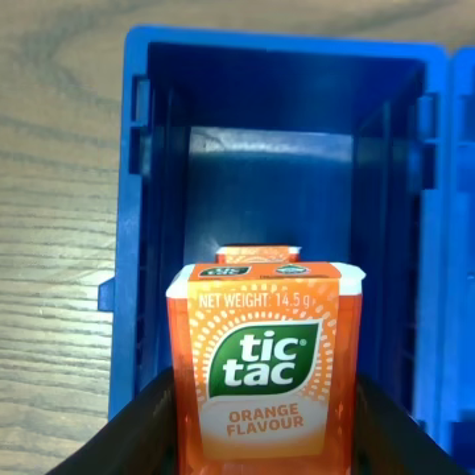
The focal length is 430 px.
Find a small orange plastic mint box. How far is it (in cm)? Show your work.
Location: (264, 317)
Endpoints: (174, 368), (355, 368)
Size in the image = 355 − 174 = 181 px
True size ≈ 3.5 cm
Distance = focal length × true size / size in the image = 430 × 3.5 / 181 = 8.3 cm
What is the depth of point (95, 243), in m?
0.21
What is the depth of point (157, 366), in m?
0.15
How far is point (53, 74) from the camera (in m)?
0.21
